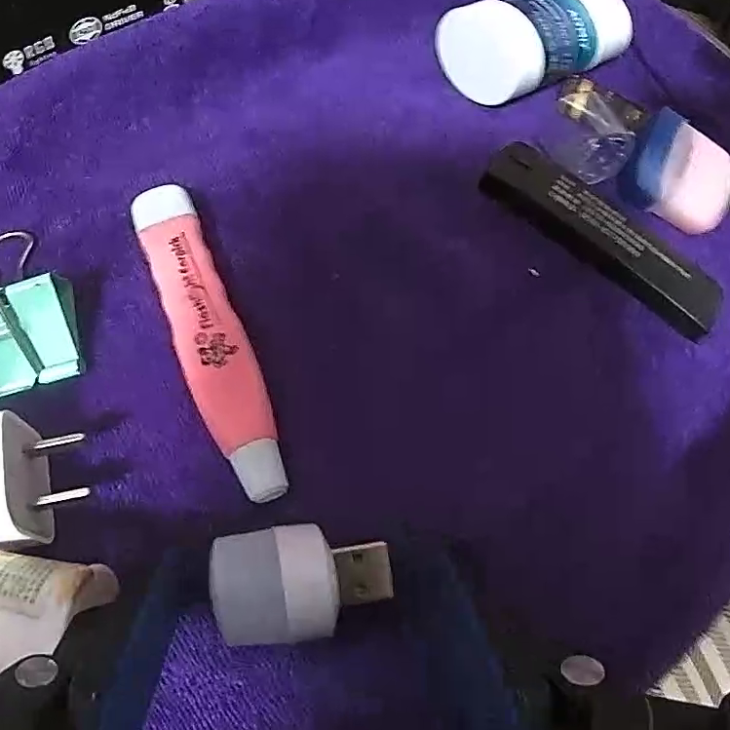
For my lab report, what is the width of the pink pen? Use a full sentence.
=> The real width of the pink pen is roughly 0.6 inches.
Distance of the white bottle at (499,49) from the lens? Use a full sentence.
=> The estimated depth of the white bottle at (499,49) from the camera is 6.1 inches.
